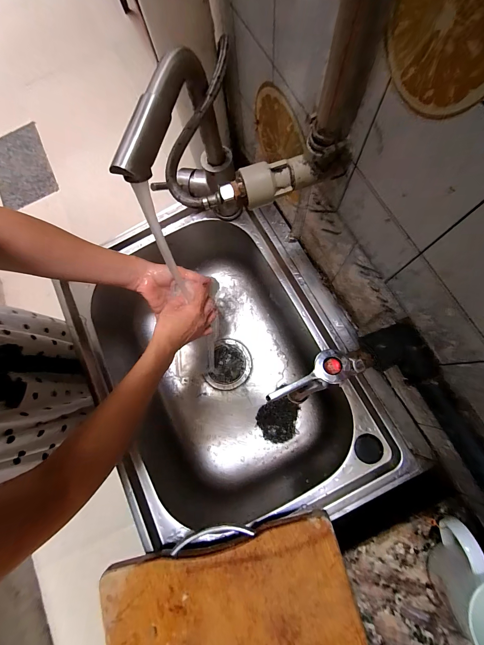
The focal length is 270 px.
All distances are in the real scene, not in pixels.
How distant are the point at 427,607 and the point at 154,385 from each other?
1.397ft

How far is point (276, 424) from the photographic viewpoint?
53.1 cm

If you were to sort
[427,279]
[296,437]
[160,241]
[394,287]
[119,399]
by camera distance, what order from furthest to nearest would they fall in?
[296,437] → [119,399] → [160,241] → [394,287] → [427,279]

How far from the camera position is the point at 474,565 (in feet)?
0.865

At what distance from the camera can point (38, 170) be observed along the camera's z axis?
1.382m

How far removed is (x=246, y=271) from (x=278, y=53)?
0.354 meters

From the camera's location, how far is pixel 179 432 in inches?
21.88

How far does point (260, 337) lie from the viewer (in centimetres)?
59.0

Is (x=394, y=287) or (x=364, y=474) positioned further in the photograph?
(x=364, y=474)

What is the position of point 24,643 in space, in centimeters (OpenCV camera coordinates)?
(-74.0, 109.2, 92.3)

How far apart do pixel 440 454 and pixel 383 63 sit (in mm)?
403

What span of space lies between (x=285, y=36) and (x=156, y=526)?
601mm

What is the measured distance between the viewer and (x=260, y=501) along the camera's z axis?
0.465 m

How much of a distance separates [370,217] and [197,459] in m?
0.509

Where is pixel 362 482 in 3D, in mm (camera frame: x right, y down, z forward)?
(158, 210, 355)

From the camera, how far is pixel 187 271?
458mm

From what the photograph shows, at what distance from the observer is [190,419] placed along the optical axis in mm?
564

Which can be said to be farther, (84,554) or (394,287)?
(84,554)

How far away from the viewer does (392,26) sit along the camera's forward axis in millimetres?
146

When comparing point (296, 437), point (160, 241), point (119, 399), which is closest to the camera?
point (160, 241)

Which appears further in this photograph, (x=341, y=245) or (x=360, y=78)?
(x=341, y=245)

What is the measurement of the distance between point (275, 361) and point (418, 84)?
480 mm

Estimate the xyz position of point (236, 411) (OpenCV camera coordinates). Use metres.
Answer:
(-0.011, 0.186, 0.567)
